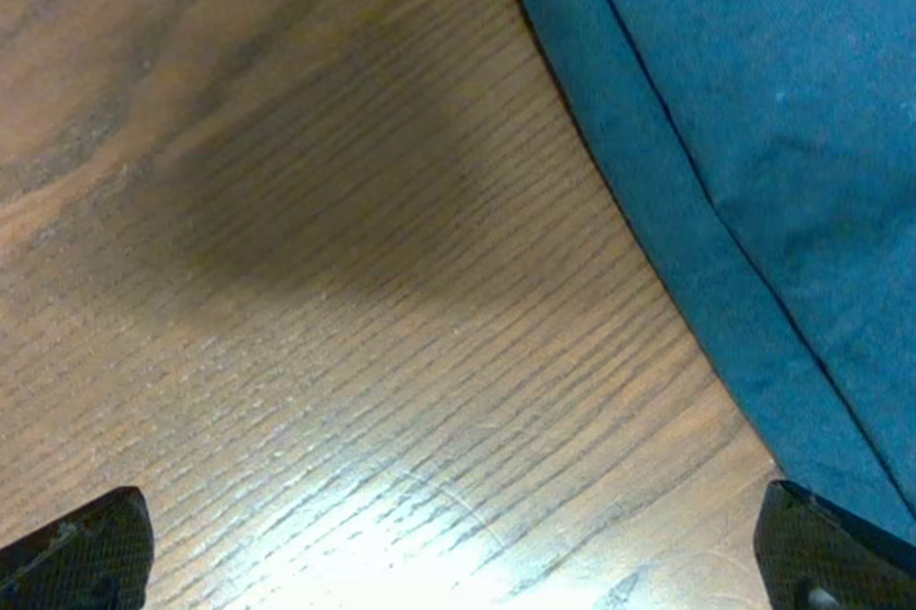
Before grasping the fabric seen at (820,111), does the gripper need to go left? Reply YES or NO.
NO

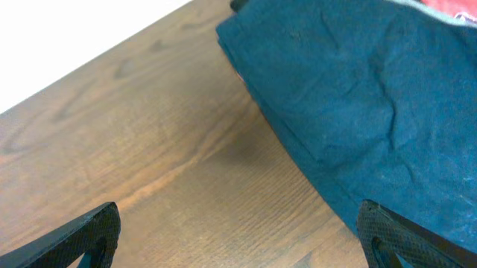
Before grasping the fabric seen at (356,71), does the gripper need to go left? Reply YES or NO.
NO

